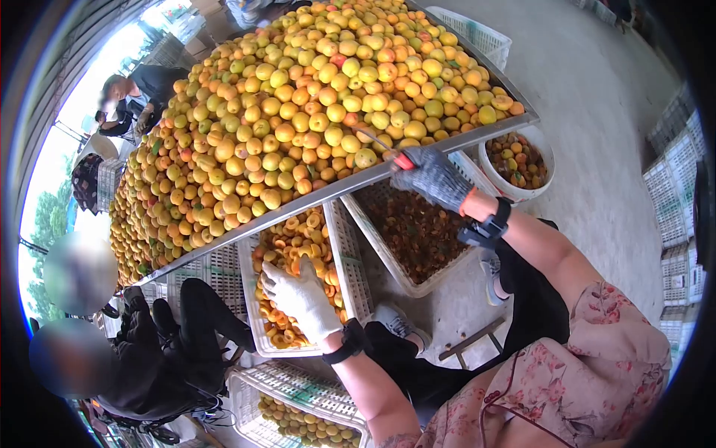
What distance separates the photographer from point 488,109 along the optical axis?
39.6 cm

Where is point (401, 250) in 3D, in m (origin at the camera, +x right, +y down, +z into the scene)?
(0.133, 0.128, 0.774)

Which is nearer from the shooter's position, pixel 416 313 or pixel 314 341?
pixel 314 341

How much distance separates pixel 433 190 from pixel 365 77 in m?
0.306

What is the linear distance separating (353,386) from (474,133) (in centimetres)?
49.8

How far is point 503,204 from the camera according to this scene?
270 millimetres

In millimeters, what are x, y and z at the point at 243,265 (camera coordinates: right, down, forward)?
(-389, 169, 659)

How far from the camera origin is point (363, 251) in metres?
0.847

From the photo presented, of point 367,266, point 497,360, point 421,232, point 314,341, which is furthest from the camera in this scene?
point 367,266

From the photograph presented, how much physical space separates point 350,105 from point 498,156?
1.596 ft

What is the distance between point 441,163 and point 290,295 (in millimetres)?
287

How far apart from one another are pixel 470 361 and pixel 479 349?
0.058 meters

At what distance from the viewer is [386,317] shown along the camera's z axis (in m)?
0.728

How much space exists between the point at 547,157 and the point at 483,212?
536 mm

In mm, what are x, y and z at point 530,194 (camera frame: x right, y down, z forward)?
(482, -53, 531)

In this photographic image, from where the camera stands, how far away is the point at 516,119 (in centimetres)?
38.7

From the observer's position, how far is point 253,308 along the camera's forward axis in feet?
2.055

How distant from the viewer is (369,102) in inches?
18.14

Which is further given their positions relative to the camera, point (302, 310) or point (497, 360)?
point (497, 360)

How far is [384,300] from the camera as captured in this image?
2.563 feet

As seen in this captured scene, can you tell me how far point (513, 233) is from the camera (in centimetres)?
27.0

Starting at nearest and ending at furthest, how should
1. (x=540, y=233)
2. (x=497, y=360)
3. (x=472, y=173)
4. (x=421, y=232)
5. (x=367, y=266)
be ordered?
1. (x=540, y=233)
2. (x=497, y=360)
3. (x=472, y=173)
4. (x=421, y=232)
5. (x=367, y=266)

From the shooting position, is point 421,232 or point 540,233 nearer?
point 540,233
